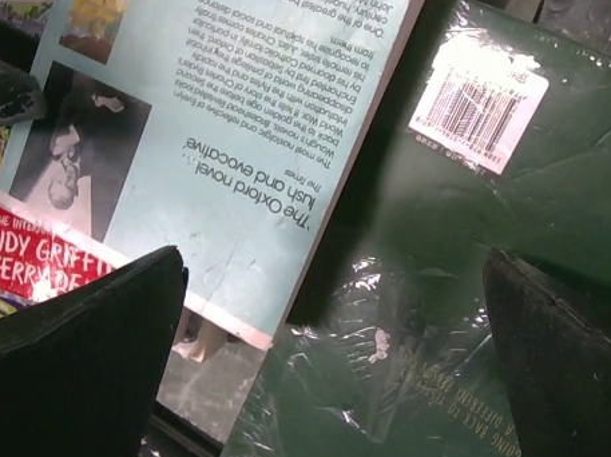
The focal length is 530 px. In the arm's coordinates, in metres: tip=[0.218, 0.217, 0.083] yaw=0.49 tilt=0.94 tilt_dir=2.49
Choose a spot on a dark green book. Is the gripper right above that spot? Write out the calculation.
Dark green book: pixel (504, 213)
Where the gripper would land: (391, 245)
Error right in the image ~ 0.038 m
Error up in the image ~ 0.012 m
Image right, in the arm's axes = (cos(yaw), sin(yaw)) = (cos(0.49), sin(0.49)) = (0.882, 0.471)
Image up, in the arm's axes = (-sin(yaw), cos(yaw)) = (-0.471, 0.882)
Move = error right * image right + error up * image up = 0.038 * (0.882, 0.471) + 0.012 * (-0.471, 0.882) = (0.028, 0.028) m
New position = tip + move = (0.218, 0.217) + (0.028, 0.028) = (0.246, 0.245) m
Distance to move = sqrt(0.028**2 + 0.028**2) = 0.040 m
Lined up (within 0.02 m)? 0.040 >= 0.02, so no
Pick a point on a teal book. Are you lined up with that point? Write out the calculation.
Teal book: pixel (234, 52)
Where the gripper would land: (391, 245)
Error right in the image ~ -0.046 m
Error up in the image ~ 0.065 m
Image right, in the arm's axes = (cos(yaw), sin(yaw)) = (cos(0.49), sin(0.49)) = (0.882, 0.471)
Image up, in the arm's axes = (-sin(yaw), cos(yaw)) = (-0.471, 0.882)
Move = error right * image right + error up * image up = -0.046 * (0.882, 0.471) + 0.065 * (-0.471, 0.882) = (-0.071, 0.036) m
New position = tip + move = (0.218, 0.217) + (-0.071, 0.036) = (0.147, 0.253) m
Distance to move = sqrt((-0.071)**2 + 0.036**2) = 0.080 m
Lined up (within 0.02 m)? 0.080 >= 0.02, so no
